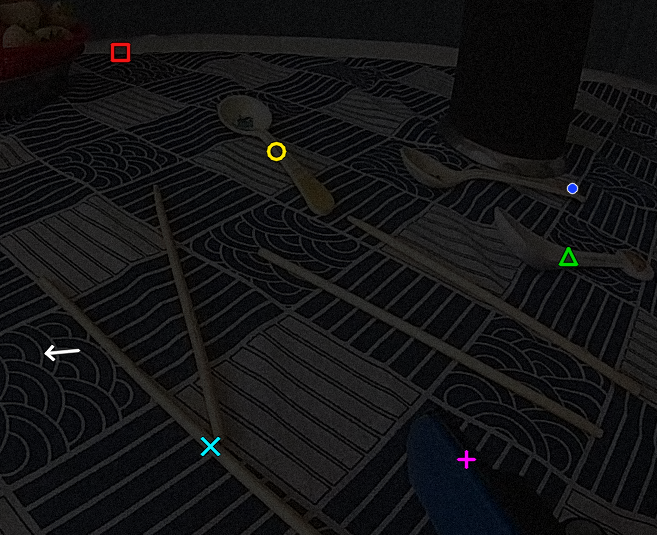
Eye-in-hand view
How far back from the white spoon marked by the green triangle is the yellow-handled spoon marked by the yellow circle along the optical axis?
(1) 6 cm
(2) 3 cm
1
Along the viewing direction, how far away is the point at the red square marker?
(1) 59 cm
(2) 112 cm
1
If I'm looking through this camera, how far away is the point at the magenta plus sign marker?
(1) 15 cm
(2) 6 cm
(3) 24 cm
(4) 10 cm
4
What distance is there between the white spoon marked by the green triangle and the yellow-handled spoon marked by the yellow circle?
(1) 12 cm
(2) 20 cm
2
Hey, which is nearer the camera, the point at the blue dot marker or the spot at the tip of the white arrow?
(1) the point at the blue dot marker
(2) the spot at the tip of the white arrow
2
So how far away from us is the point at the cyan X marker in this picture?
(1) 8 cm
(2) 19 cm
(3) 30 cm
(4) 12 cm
2
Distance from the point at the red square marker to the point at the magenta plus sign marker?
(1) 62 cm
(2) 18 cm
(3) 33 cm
1
